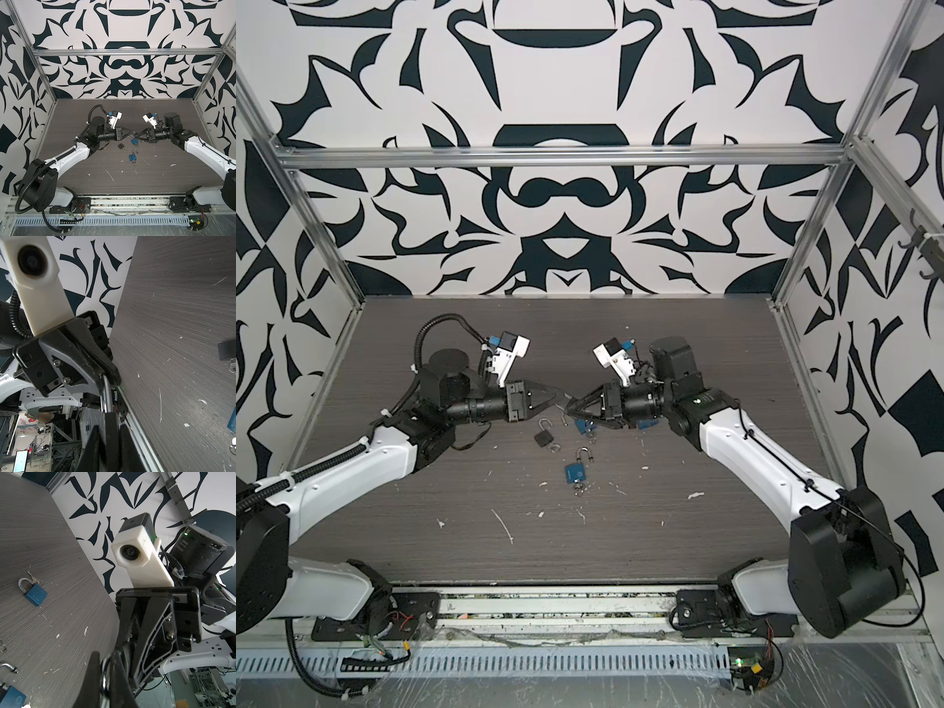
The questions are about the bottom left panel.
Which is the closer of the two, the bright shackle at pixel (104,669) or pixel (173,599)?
the bright shackle at pixel (104,669)

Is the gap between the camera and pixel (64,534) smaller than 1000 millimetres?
yes

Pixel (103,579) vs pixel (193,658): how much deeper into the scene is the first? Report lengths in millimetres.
336 millimetres

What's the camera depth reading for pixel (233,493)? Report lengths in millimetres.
517 millimetres

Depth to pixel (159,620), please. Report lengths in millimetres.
135 millimetres

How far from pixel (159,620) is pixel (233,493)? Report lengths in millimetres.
645 millimetres

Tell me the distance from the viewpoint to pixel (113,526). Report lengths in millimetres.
632 millimetres

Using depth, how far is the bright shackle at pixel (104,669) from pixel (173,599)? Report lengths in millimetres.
110 millimetres

